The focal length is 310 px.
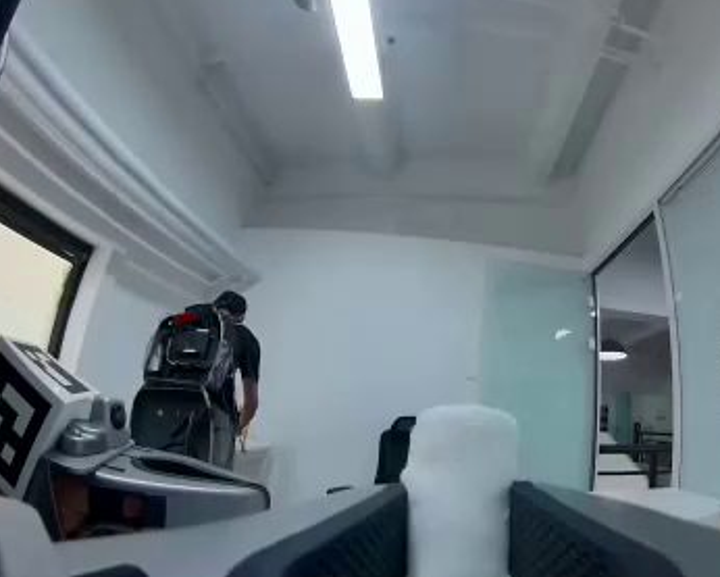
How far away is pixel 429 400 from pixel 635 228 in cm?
169.3

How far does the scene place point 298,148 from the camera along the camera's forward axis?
114.27 inches

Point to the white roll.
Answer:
[460, 459]

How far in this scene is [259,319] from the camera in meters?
2.515

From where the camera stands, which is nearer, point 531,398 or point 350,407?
point 531,398

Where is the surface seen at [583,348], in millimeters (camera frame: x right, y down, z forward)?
(1532, 397, 1770)

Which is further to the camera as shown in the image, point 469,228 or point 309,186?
point 309,186

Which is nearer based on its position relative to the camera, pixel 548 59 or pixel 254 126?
pixel 548 59

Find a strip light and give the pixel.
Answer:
[344, 5]

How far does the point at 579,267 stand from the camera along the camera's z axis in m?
2.030

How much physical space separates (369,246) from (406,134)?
1.055m

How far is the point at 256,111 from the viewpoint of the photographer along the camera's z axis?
102.37 inches

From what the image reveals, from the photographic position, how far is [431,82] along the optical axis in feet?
7.033

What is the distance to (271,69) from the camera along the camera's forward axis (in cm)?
224.0

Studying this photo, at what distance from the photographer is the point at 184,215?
6.845 ft

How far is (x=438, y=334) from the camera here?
2.091 m

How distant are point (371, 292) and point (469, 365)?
0.890m

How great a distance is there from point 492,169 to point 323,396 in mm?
2350

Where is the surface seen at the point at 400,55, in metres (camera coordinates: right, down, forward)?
(0.191, -1.661, 2.019)
